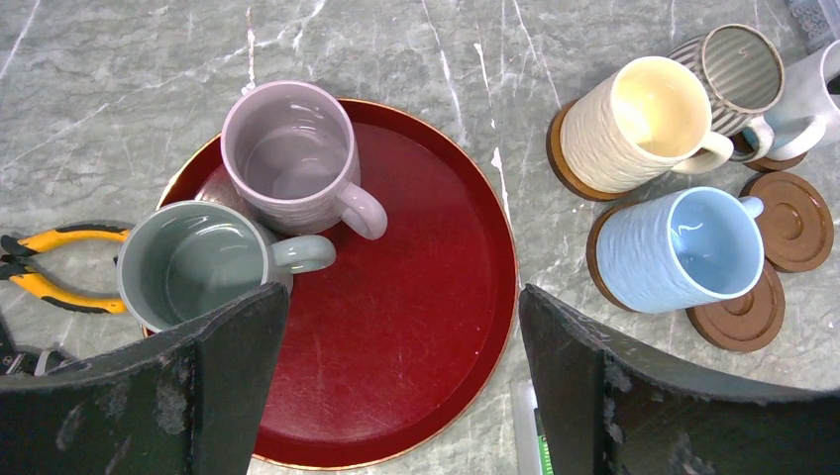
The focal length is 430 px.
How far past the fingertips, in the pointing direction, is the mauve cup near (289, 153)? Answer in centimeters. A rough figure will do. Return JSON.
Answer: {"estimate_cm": 21}
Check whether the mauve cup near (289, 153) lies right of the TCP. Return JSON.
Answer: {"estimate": false}
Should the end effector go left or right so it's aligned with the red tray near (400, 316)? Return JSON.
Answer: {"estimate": "left"}
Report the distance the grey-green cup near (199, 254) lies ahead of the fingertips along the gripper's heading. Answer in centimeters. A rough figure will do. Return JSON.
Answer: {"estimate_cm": 12}
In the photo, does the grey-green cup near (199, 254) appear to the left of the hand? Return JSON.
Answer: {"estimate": true}
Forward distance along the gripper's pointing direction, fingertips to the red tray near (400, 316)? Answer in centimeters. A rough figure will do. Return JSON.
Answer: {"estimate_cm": 10}
